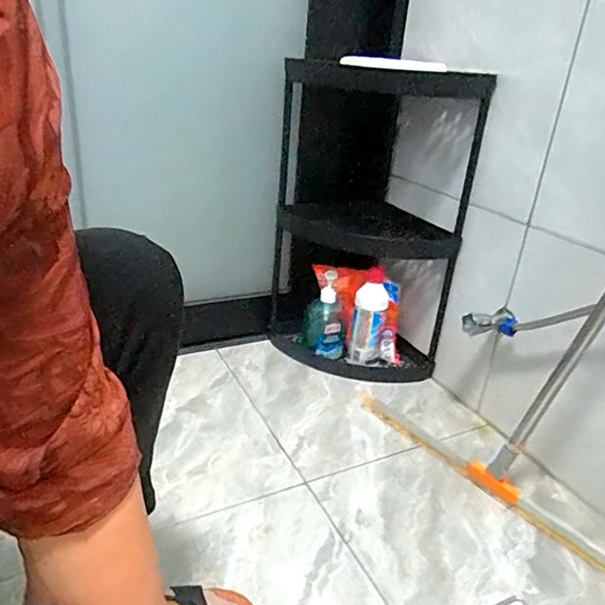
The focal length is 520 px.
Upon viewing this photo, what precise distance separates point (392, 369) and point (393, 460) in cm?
26.3

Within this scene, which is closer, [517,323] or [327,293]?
[517,323]

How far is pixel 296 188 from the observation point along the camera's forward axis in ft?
3.286

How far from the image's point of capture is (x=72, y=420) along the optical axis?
0.888 ft

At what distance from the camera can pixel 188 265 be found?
1.113 m

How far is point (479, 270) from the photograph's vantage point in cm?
89.9

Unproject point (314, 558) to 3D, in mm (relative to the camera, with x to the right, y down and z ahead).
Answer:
(15, 318, 644)

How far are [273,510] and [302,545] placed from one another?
0.064 meters

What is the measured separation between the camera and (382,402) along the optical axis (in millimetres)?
927

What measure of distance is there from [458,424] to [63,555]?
2.455 feet

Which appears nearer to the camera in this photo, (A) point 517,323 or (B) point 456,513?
(B) point 456,513

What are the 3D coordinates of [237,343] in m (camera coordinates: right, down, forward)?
(-0.137, 0.086, 1.099)

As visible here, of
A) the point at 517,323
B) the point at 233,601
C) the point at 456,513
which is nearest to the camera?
the point at 233,601

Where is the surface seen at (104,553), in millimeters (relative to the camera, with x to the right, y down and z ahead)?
(-118, 150, 310)

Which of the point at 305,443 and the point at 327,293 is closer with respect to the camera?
the point at 305,443

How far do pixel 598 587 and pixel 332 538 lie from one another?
1.065 ft

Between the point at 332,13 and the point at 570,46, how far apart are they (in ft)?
1.307

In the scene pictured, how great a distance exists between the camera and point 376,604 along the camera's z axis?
59.1cm

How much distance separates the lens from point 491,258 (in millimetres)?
870

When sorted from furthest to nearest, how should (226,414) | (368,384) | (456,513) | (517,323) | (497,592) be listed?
(368,384) > (226,414) > (517,323) > (456,513) > (497,592)

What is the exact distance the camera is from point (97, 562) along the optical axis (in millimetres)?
308

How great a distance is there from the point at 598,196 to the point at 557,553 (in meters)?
0.468

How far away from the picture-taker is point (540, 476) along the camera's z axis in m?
0.810
